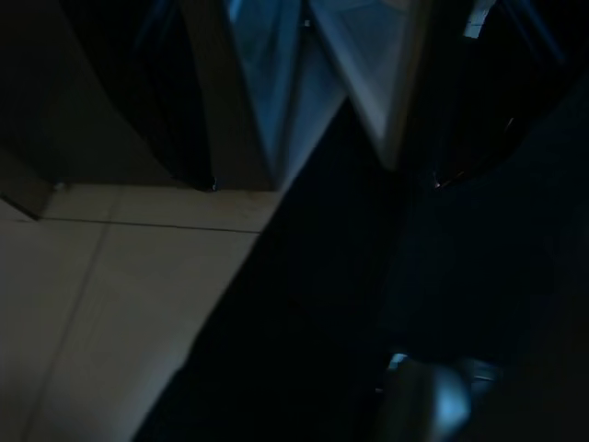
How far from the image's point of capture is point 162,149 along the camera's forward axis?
90 mm

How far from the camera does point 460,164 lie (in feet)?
0.321

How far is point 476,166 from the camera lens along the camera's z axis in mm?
96

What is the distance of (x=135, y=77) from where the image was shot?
0.238 feet

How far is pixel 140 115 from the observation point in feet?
0.263
